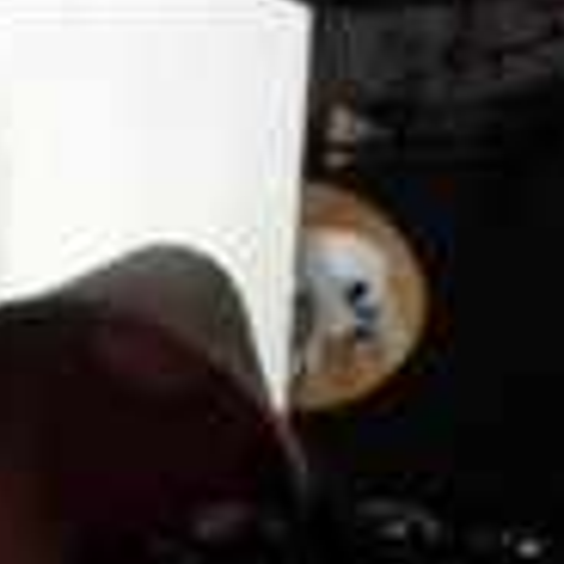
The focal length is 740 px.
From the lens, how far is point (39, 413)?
19.3cm

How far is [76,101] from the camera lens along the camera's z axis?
1.538 feet

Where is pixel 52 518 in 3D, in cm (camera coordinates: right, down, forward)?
(-5.8, 6.0, 17.8)

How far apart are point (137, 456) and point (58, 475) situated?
0.091ft

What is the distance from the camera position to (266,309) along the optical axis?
1.999 ft

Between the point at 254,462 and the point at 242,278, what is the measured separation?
0.438 m

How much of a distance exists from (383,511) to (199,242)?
433 mm

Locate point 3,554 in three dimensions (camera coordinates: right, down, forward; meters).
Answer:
(-0.064, 0.063, 0.158)

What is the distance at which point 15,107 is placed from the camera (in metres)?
0.432

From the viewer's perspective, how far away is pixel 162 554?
10.9 cm

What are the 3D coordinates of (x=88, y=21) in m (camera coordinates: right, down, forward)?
(-0.123, -0.164, 0.479)

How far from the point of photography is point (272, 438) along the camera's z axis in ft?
0.455

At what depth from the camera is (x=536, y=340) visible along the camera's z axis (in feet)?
2.707

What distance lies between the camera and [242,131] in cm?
59.1

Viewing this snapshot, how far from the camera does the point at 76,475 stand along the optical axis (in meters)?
0.193
